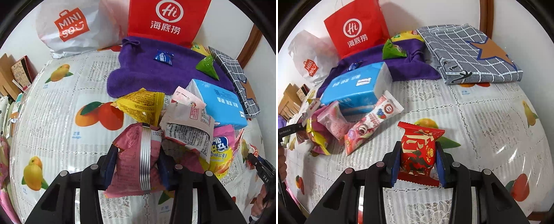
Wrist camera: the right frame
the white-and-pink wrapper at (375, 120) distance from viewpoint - 14.5 centimetres
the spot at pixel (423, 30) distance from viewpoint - 27.5 centimetres
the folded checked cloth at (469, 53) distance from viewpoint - 23.3 centimetres
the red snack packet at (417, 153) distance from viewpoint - 9.5 centimetres
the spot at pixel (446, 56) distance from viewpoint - 19.2 centimetres
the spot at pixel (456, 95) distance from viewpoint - 18.5 centimetres
